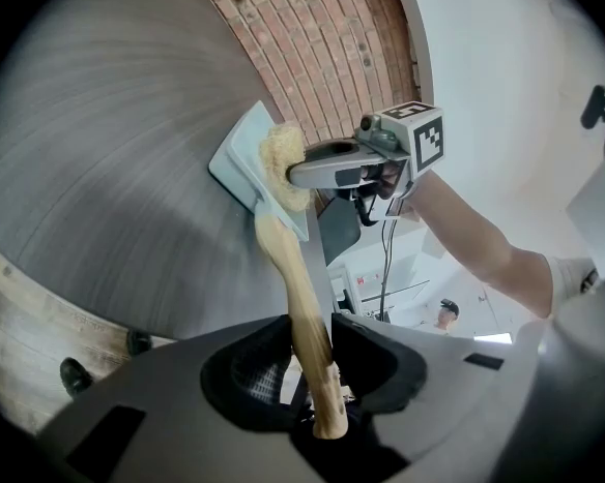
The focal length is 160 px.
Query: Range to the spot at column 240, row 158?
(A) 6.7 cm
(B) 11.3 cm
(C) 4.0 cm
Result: B
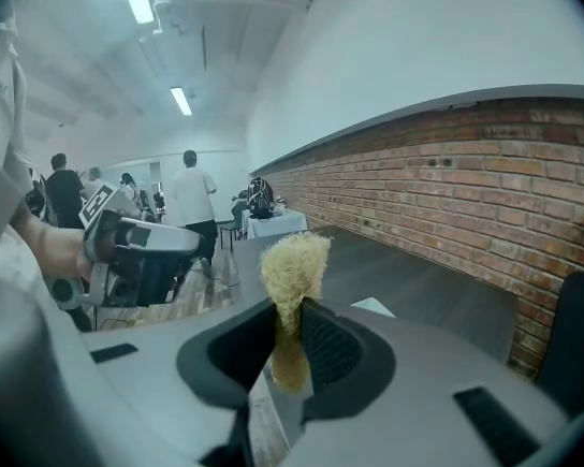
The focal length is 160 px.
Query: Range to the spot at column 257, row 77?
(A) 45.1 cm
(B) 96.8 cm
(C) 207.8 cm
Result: C
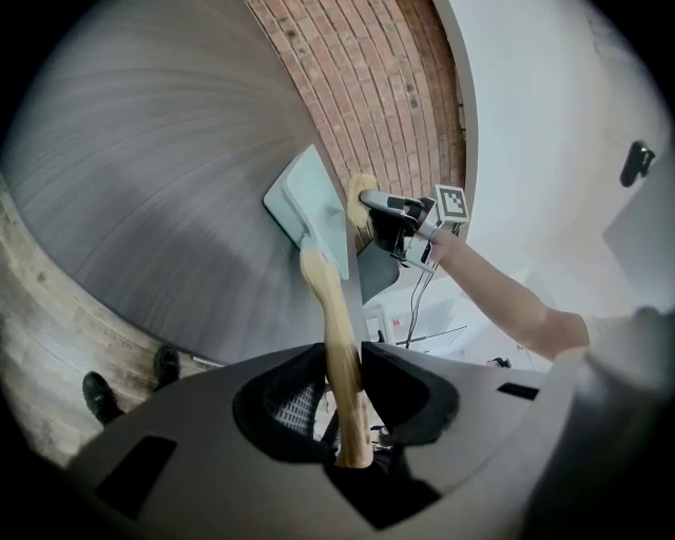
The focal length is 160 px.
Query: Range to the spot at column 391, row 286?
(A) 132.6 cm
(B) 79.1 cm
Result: A
